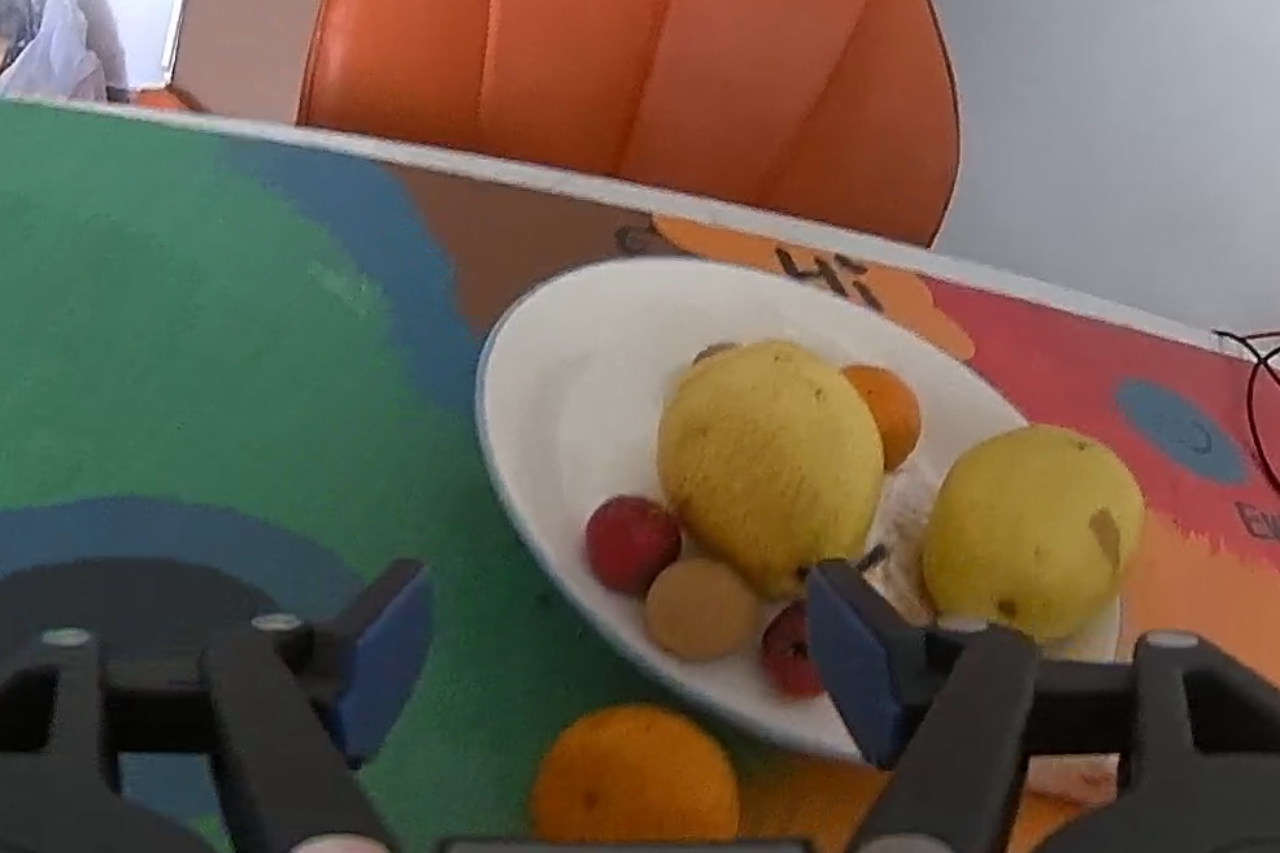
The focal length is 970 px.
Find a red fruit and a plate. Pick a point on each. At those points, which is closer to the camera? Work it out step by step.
Red fruit: at (632, 544), depth ≈ 23.8 cm
Plate: at (545, 395), depth ≈ 27.5 cm
Compare the depths: 23.8 < 27.5
Closer to the camera: red fruit
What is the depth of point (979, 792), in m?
0.068
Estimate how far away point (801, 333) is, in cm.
34.2
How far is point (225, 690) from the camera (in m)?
0.082
